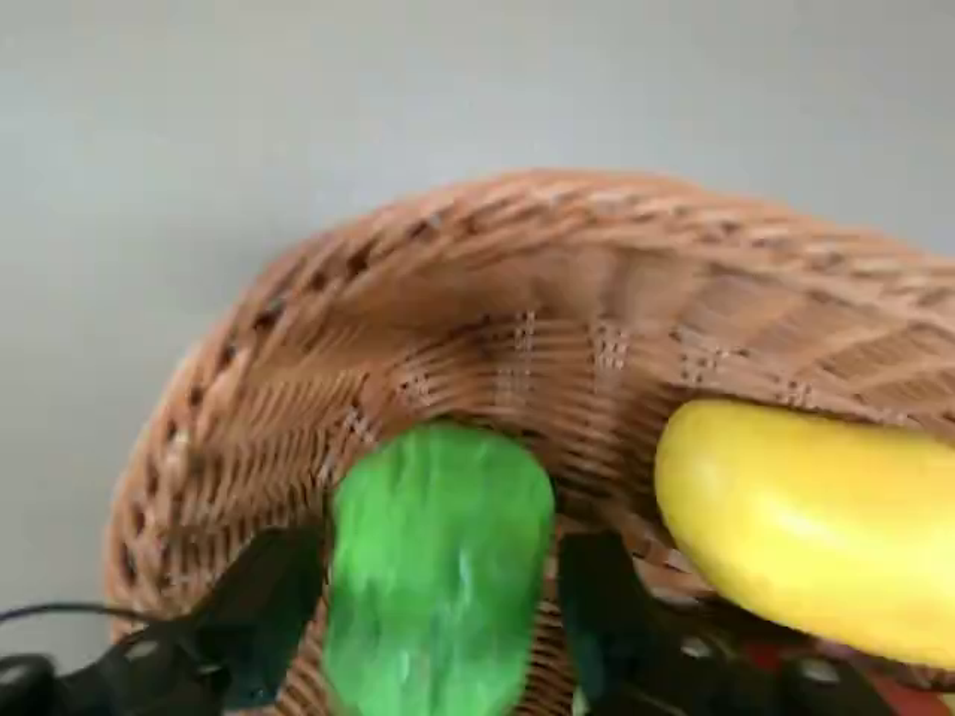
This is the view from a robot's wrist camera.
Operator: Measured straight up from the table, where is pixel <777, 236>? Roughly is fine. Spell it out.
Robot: Sixty-nine millimetres.
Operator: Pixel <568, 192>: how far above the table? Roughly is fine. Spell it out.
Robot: Sixty-nine millimetres.
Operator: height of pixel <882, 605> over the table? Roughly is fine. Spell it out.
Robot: Sixty-five millimetres.
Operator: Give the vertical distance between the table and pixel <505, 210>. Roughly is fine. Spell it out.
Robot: Sixty-nine millimetres.
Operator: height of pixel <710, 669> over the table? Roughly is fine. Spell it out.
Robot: One hundred twenty-three millimetres.
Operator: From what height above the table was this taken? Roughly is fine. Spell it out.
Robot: Two hundred four millimetres.
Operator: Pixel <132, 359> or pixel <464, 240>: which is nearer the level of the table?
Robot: Pixel <132, 359>.
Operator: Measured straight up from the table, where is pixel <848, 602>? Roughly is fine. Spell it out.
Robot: Sixty-four millimetres.
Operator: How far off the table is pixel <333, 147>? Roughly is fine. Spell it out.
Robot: Zero millimetres.
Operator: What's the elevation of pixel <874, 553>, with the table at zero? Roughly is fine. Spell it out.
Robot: Sixty-five millimetres.
